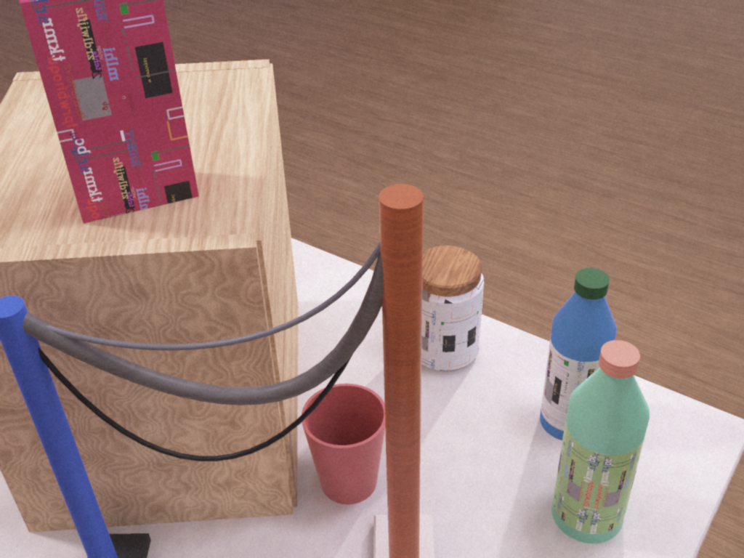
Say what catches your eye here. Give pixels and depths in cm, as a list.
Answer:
- cup (346, 426): 85.5 cm
- bottle (575, 346): 81.0 cm

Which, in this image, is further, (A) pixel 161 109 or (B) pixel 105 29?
(A) pixel 161 109

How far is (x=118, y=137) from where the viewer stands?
2.071 ft

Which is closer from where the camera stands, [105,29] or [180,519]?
[105,29]

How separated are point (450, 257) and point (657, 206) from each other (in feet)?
4.872

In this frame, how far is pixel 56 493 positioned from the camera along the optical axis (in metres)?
0.792

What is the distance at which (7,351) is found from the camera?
58.6cm

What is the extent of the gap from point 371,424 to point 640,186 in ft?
5.571

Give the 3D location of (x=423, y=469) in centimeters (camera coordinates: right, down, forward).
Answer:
(5.1, 18.9, 86.9)

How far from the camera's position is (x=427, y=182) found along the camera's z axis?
2377 millimetres

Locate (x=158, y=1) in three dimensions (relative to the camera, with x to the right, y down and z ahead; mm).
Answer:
(-142, -185, 585)

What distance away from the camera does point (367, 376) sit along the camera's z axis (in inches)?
38.21

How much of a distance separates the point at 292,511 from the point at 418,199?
0.425 m

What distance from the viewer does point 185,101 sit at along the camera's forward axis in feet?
2.657

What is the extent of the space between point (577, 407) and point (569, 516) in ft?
0.417

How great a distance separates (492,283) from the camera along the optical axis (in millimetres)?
2035

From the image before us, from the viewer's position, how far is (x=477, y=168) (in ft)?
7.942

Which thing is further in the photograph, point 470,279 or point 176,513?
point 470,279
